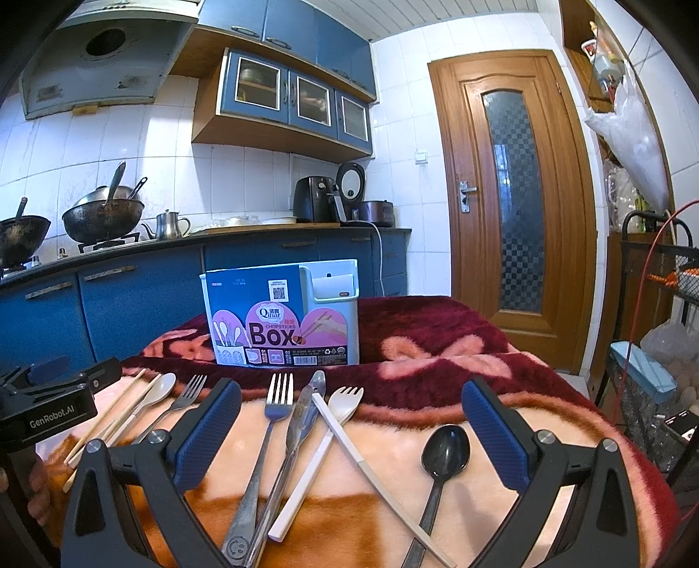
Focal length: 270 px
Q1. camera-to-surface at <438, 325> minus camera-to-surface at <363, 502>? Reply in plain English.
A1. The depth gap between the surface at <363, 502> and the farther surface at <438, 325> is 10.9 inches.

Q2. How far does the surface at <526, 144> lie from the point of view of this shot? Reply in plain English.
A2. The surface at <526, 144> is at a depth of 40.2 inches.

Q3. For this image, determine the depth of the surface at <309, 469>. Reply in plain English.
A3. The surface at <309, 469> is at a depth of 5.5 inches.

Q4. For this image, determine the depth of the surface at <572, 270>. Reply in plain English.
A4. In camera coordinates, the surface at <572, 270> has a depth of 40.9 inches.

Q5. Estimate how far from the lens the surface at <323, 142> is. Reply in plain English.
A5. From the viewpoint of this photo, the surface at <323, 142> is 51.6 inches away.

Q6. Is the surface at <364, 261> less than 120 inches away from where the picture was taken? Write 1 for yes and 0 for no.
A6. 1

